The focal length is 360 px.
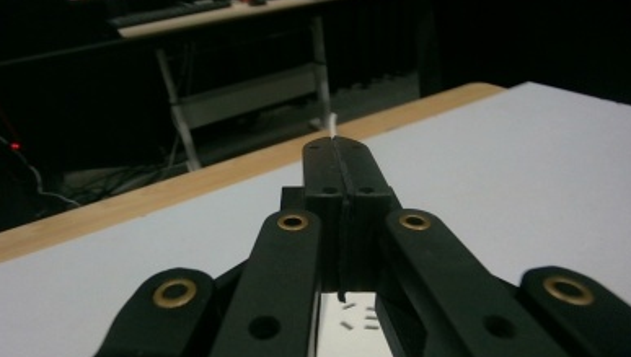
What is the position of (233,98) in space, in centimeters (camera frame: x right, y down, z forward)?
(-40.7, -39.8, 176.1)

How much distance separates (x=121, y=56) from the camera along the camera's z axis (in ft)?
3.194

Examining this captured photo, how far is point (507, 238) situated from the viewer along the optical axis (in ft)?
0.969

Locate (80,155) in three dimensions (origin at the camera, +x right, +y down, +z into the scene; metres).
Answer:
(-1.167, -0.114, 1.720)

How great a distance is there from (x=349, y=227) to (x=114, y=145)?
1.980 meters

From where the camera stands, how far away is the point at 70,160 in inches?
67.43

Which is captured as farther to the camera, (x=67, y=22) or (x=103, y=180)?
(x=103, y=180)

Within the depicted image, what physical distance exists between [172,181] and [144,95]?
1.459 metres

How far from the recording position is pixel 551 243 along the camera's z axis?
286 mm

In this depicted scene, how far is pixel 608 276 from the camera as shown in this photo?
0.255 m

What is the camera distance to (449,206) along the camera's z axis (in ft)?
1.117

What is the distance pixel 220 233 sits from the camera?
34.2 centimetres

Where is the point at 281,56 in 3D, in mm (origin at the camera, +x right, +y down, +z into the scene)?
(-209, -741, 2152)

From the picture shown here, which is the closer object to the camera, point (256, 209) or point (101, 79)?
point (256, 209)

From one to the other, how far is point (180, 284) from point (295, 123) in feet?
7.099

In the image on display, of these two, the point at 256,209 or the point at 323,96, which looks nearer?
the point at 256,209

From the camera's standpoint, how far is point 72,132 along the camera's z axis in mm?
1661

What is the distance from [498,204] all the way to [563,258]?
0.245ft

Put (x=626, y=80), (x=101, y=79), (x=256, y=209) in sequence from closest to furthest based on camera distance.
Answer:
(x=256, y=209), (x=626, y=80), (x=101, y=79)

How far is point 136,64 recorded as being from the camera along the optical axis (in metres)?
1.645

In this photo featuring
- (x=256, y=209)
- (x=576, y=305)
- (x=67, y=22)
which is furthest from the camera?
(x=67, y=22)

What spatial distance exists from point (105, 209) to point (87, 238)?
0.085 metres

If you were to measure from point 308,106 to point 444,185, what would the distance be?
2.022 m
